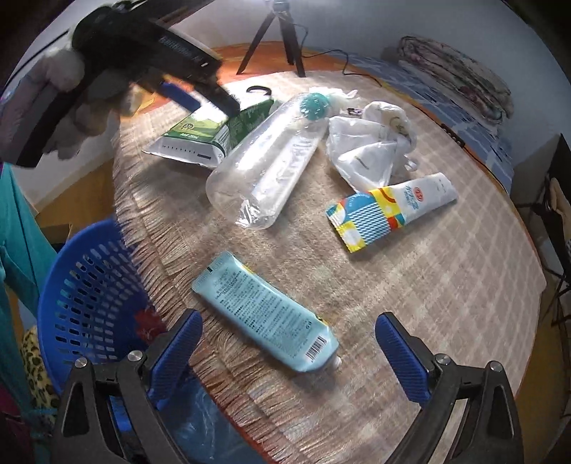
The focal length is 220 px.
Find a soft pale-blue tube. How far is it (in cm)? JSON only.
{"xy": [286, 329], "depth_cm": 12.8}
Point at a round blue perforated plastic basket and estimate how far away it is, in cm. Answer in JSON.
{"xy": [98, 265], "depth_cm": 24.6}
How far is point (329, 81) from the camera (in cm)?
33.7
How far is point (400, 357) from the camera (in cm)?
7.6
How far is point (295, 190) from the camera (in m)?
0.188
